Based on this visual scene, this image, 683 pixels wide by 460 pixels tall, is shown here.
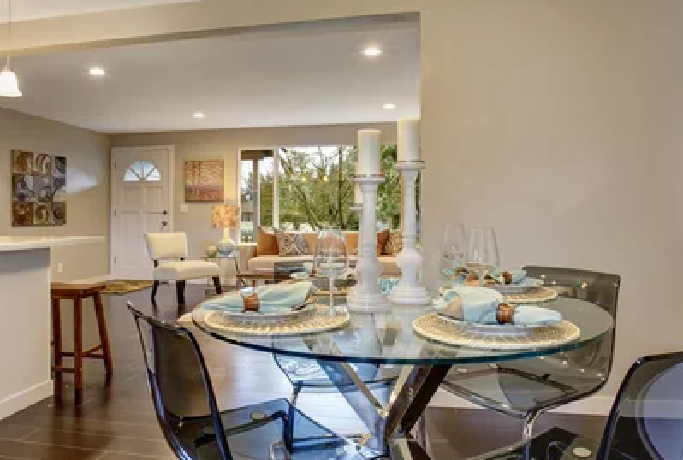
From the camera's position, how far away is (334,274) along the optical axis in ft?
5.57

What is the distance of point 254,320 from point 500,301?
63 centimetres

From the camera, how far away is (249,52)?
431 centimetres

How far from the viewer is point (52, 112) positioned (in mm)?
6630

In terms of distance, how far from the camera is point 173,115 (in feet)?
23.0

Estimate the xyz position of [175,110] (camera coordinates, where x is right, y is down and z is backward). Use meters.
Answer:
(-2.09, -1.51, -6.67)

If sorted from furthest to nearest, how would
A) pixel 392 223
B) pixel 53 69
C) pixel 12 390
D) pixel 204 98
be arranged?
pixel 392 223 > pixel 204 98 > pixel 53 69 > pixel 12 390

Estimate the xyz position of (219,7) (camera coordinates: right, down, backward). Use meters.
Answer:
(-0.74, -1.36, -3.24)

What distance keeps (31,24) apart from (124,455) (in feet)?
9.36

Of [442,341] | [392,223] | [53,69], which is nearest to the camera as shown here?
[442,341]

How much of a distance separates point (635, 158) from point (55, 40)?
356 cm

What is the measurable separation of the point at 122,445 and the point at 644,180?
284cm

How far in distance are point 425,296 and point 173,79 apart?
4246 mm

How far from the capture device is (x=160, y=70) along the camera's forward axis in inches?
190

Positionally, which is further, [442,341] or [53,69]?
[53,69]

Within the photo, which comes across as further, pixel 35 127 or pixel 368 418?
pixel 35 127

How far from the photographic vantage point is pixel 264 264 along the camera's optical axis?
697cm

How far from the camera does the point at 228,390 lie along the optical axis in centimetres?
320

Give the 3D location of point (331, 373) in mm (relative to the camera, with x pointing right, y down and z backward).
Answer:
(-35, 446, -1715)

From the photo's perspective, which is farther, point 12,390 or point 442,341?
point 12,390

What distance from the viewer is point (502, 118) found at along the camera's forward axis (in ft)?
9.76

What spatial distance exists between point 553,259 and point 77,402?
268 cm

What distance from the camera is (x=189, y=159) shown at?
27.4 feet
